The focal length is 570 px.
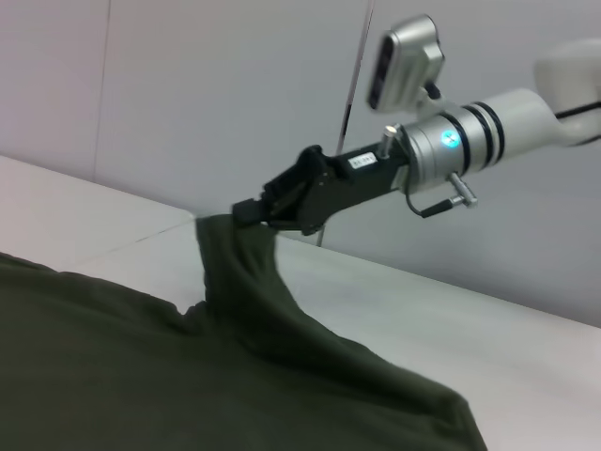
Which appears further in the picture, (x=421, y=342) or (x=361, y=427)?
(x=421, y=342)

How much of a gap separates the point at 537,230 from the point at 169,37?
0.57 metres

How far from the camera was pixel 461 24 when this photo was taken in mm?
693

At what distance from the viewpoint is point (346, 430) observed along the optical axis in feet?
1.29

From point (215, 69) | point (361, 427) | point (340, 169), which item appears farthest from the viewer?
point (215, 69)

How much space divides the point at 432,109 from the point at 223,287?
0.782ft

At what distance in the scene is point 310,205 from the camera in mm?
478

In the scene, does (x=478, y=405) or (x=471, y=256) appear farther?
(x=471, y=256)

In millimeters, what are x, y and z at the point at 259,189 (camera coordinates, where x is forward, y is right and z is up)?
(838, -51, 59)

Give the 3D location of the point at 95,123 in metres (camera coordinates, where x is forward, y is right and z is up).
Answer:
(0.901, -0.311, 0.166)

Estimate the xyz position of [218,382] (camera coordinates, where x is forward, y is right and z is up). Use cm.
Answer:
(42.1, -5.6, -11.3)

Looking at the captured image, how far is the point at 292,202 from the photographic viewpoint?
487mm

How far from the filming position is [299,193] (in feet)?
1.57

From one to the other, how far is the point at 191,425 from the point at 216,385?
0.161ft

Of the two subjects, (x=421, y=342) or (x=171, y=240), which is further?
(x=171, y=240)

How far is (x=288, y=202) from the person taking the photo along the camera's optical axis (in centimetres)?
48.4

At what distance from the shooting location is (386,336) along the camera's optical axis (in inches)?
22.48

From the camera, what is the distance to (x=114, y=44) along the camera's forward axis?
857 mm

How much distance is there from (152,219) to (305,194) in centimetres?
38.8

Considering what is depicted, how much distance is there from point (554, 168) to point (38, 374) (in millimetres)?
607

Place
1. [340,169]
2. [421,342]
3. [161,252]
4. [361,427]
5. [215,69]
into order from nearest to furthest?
[361,427] → [340,169] → [421,342] → [161,252] → [215,69]

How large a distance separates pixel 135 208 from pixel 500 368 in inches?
21.17

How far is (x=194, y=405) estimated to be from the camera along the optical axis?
0.39 m
